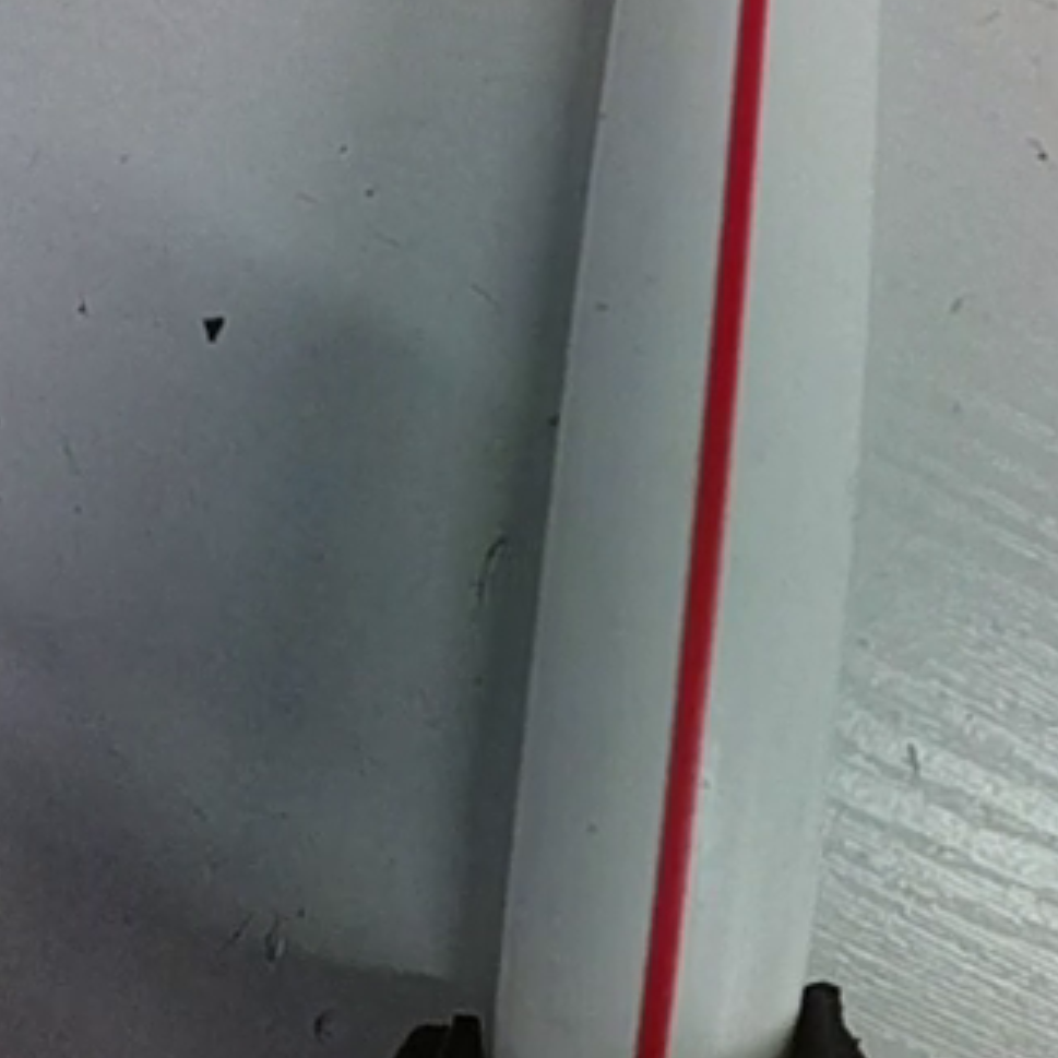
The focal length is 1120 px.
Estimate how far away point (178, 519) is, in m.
0.105
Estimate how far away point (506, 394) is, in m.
0.107
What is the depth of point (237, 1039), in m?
0.097
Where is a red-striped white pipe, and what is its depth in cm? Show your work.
Location: (712, 394)
Opposite edges: (551, 502), (850, 536)
Size in the image = sqrt((850 - 551)^2 + (536 - 502)^2) = 301 px
Real size ≈ 2.8 cm
Distance = focal length * real size / size in the image = 1120 * 2.8 / 301 = 10.4 cm
